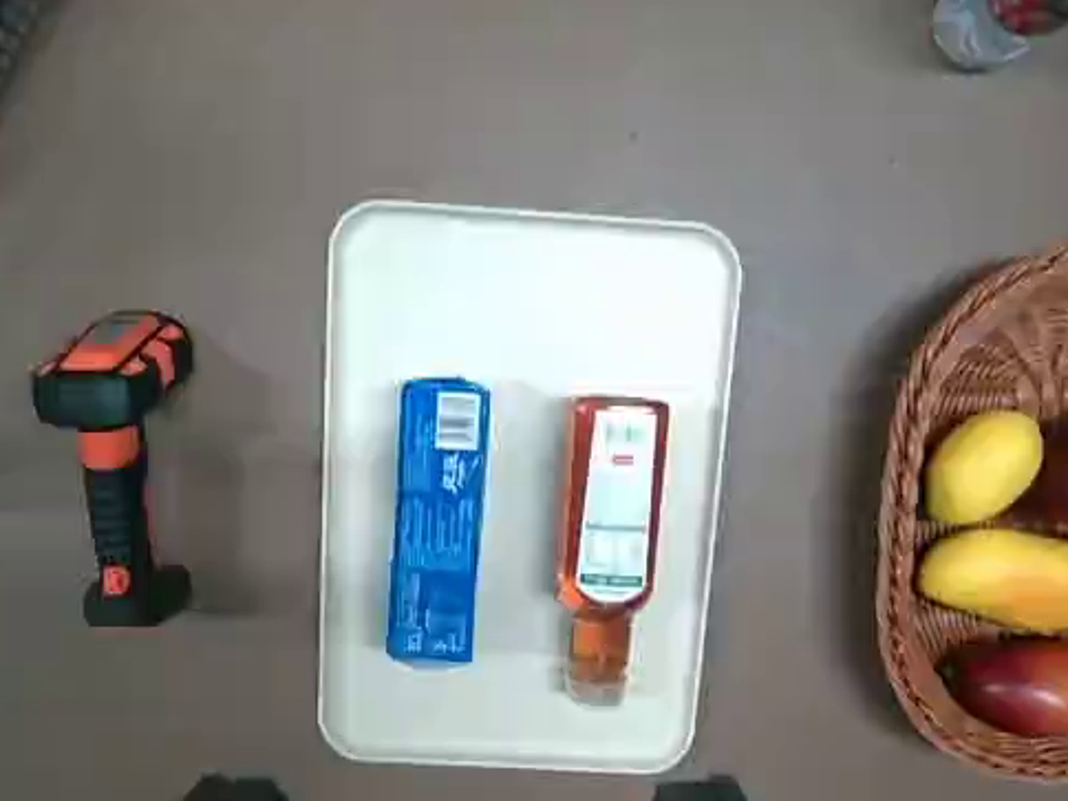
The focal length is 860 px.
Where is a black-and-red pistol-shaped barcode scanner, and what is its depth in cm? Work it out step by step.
Pixel: (133, 356)
Opposite edges: (113, 314), (113, 625)
Size in pixels = 625 - 314 = 311 px
Physical size ≈ 19.5 cm
Depth = focal length * physical size / size in pixels = 860 * 19.5 / 311 = 53.9 cm
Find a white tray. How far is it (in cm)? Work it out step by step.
Pixel: (550, 310)
Opposite edges: (510, 765), (537, 214)
Size in pixels = sqrt((537 - 510)^2 + (765 - 214)^2) = 552 px
Physical size ≈ 37.8 cm
Depth = focal length * physical size / size in pixels = 860 * 37.8 / 552 = 58.9 cm
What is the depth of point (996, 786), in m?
0.63
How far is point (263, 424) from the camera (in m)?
0.57
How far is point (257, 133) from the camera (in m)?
0.53
